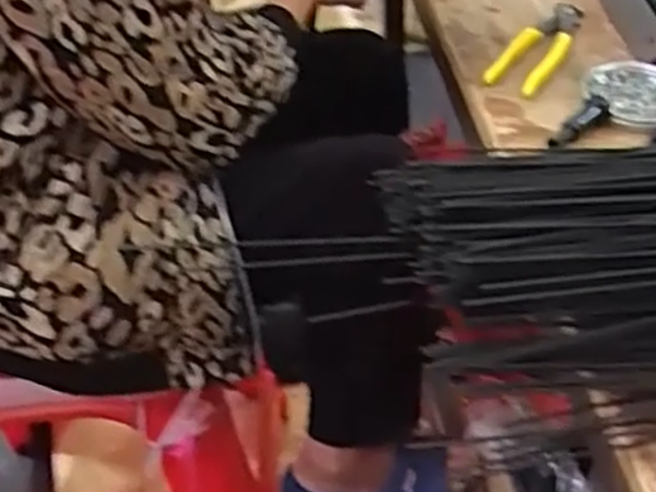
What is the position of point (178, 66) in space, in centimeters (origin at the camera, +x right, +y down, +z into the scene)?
(-10.9, -13.9, 68.8)

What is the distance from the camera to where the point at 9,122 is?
0.722m

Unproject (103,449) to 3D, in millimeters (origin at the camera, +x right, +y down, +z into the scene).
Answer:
(-329, 313, 1352)

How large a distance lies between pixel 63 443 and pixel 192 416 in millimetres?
523

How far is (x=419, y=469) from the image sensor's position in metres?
1.055

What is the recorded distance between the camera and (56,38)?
64.9cm

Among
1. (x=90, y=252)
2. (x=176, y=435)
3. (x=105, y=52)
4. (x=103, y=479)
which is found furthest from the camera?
(x=103, y=479)

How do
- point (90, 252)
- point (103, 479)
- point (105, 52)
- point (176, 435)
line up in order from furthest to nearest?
point (103, 479) → point (176, 435) → point (90, 252) → point (105, 52)

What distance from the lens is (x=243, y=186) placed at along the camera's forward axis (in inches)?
31.44

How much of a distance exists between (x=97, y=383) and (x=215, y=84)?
0.952 ft

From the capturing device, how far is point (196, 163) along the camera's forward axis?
750mm

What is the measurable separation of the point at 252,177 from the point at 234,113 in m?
0.079

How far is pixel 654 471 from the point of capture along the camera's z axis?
406 mm

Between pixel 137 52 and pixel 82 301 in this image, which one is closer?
pixel 137 52

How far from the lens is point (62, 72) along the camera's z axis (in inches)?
26.52

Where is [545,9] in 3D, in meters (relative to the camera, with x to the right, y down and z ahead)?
(0.217, -0.236, 0.805)

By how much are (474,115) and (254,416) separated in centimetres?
84.2

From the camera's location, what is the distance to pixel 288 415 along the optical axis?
4.480 ft

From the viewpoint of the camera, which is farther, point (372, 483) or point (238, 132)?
point (372, 483)

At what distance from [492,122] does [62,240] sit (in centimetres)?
36.1

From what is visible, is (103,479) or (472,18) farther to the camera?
(103,479)

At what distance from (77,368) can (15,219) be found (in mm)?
142

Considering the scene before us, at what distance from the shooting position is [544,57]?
0.706 metres
